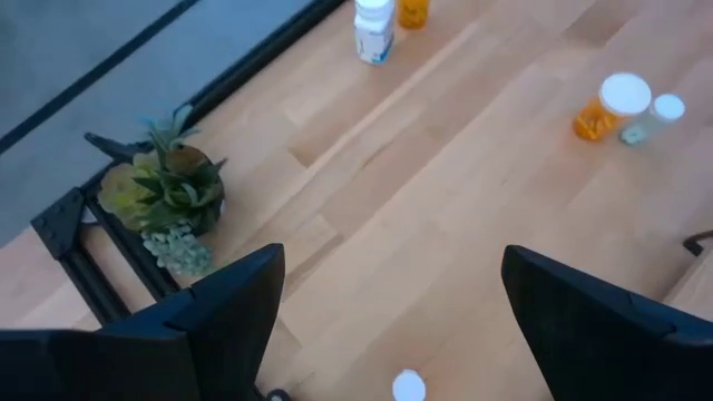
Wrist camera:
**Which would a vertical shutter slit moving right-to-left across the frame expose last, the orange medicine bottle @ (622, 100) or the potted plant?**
the potted plant

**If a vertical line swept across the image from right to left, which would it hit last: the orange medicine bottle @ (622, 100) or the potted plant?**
the potted plant

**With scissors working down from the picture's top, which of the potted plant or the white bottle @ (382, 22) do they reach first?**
the white bottle

